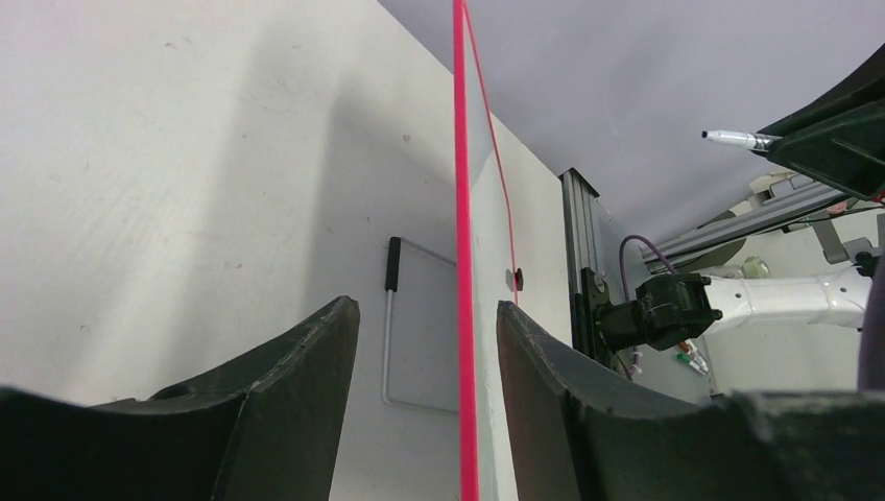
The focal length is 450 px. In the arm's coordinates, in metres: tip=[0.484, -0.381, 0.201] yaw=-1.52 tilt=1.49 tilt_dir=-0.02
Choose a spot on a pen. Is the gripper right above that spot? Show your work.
Pen: at (745, 140)
Going straight down, the gripper lands at: (209, 405)
Error right in the image ≈ 0.176 m
Error up in the image ≈ 0.145 m
Image right, in the arm's axes = (cos(yaw), sin(yaw)) = (cos(-1.52), sin(-1.52)) = (0.051, -0.999)
Image up, in the arm's axes = (-sin(yaw), cos(yaw)) = (0.999, 0.051)
Move = error right * image right + error up * image up = 0.176 * (0.051, -0.999) + 0.145 * (0.999, 0.051) = (0.154, -0.168) m
New position = tip + move = (0.484, -0.381) + (0.154, -0.168) = (0.638, -0.549) m
Length of the move = sqrt(0.154^2 + (-0.168)^2) = 0.228 m
Lined up (within 0.02 m)? 0.228 >= 0.02, so no
